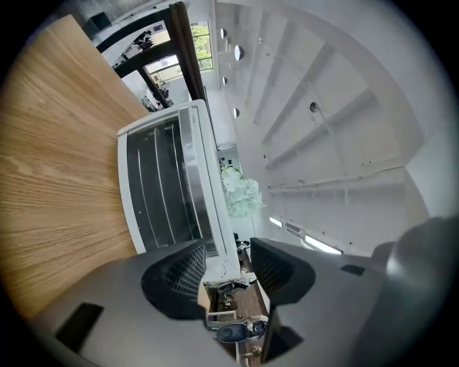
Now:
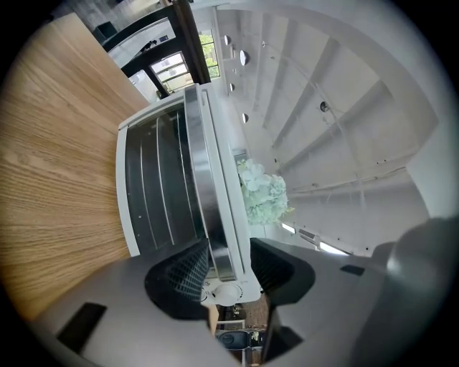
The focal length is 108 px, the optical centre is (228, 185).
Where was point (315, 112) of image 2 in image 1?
[305, 111]
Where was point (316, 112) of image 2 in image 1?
[306, 112]
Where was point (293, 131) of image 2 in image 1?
[283, 128]
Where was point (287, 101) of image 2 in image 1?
[278, 98]
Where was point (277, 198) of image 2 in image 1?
[252, 197]
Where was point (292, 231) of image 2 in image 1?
[280, 225]
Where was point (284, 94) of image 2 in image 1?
[276, 92]
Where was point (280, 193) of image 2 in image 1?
[254, 193]
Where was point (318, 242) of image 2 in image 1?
[304, 235]
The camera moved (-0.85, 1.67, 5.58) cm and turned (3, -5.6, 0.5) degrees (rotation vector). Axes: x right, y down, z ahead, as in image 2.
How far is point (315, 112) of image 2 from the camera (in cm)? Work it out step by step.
Match in image 1: (305, 111)
Lens distortion: too large to triangulate
Depth ≈ 229.1 cm
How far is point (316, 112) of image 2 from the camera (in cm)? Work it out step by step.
Match in image 1: (306, 112)
Lens distortion: too large to triangulate
Depth ≈ 226.8 cm
